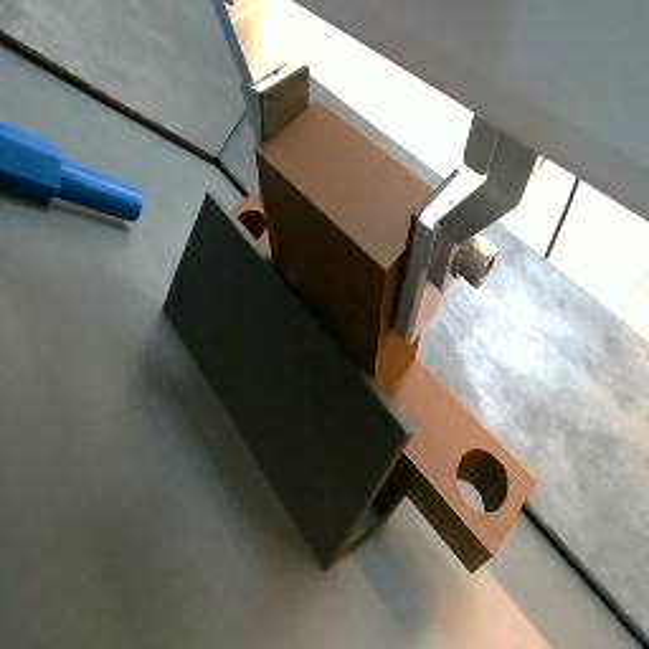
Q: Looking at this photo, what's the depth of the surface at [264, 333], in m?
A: 0.157 meters
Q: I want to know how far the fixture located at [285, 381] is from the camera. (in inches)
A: 5.9 inches
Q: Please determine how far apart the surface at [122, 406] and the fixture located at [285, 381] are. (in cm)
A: 5.6 centimeters
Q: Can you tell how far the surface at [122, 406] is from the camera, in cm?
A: 13.2 centimeters
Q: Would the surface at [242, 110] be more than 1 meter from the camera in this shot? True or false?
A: false
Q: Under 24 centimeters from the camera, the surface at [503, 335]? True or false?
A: false
